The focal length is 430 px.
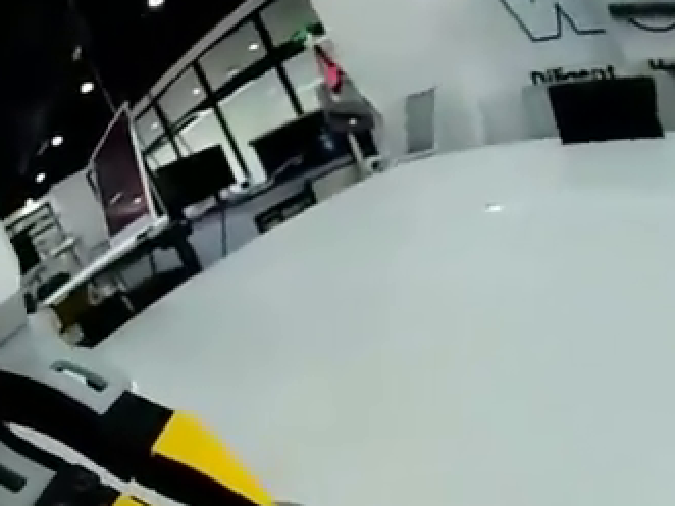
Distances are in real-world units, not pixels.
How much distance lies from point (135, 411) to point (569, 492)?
15.9 cm

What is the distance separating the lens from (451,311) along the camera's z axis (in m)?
0.28

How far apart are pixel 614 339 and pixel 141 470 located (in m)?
0.23

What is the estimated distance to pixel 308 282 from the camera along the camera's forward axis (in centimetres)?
44.1

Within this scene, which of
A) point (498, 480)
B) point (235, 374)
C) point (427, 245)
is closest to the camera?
point (498, 480)

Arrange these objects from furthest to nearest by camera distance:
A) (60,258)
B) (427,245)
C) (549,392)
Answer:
(60,258) → (427,245) → (549,392)

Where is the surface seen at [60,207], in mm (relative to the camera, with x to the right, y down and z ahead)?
(-2907, -680, 3966)

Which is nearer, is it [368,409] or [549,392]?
[549,392]

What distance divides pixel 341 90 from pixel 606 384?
2464 millimetres

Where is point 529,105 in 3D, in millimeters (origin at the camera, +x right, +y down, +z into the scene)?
(1025, -865, 2113)

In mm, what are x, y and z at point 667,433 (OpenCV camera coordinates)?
(129, 57, 120)

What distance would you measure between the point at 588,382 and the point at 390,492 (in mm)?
102

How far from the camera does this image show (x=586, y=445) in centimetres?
13.2

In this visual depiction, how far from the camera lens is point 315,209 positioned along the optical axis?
90.5cm

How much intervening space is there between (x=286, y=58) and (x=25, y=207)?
3084mm

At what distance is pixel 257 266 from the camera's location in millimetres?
607

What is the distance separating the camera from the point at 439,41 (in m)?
2.20

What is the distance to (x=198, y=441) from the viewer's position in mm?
134

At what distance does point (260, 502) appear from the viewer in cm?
12.6

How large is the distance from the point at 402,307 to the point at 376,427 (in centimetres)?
12.8

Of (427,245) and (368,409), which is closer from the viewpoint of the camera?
(368,409)

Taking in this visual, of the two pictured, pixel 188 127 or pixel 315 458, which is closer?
pixel 315 458

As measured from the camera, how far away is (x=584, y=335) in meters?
0.20
